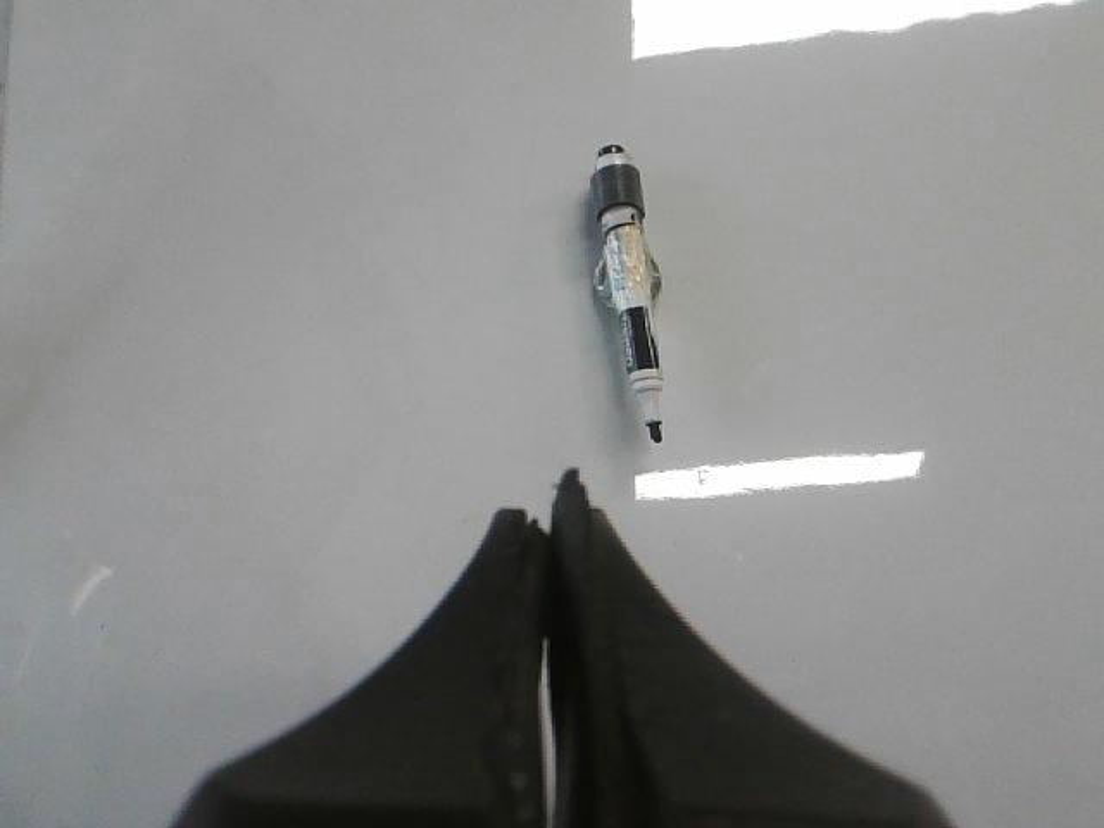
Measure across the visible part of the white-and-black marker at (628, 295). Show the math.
True size ≈ 11.4 cm
Opposite edges: (621, 146), (633, 391)
Size in the image = √((633 - 621)² + (391 - 146)²) = 245 px
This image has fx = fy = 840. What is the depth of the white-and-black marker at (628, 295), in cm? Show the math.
Depth = focal length × true size / size in the image = 840 × 11.4 / 245 = 39.1 cm
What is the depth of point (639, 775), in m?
0.063
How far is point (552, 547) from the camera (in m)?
0.118
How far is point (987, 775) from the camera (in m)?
0.341
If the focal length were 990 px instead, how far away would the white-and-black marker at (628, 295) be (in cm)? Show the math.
Depth = focal length × true size / size in the image = 990 × 11.4 / 245 = 46.1 cm
